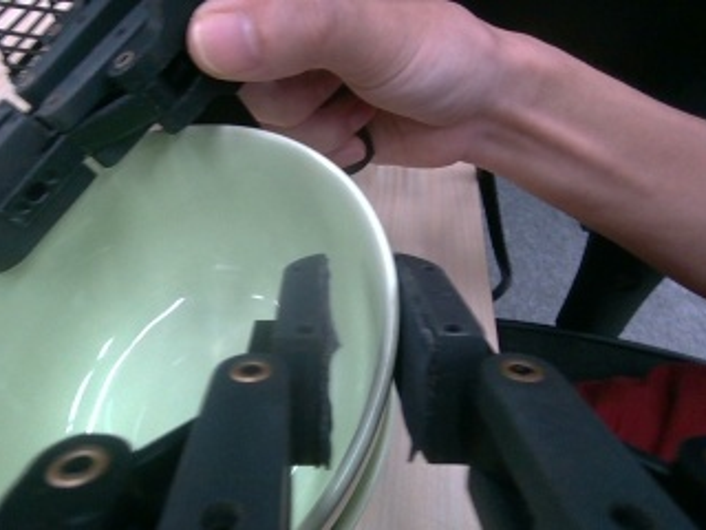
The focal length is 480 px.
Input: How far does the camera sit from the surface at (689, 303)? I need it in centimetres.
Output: approximately 111.1 cm
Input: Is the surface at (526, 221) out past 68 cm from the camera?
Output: yes
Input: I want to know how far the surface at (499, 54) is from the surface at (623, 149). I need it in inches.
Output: approximately 3.0 in
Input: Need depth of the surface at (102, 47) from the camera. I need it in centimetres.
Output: approximately 11.2 cm
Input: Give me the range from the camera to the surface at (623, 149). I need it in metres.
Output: approximately 0.210 m
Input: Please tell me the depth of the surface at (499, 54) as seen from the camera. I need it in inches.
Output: approximately 6.8 in
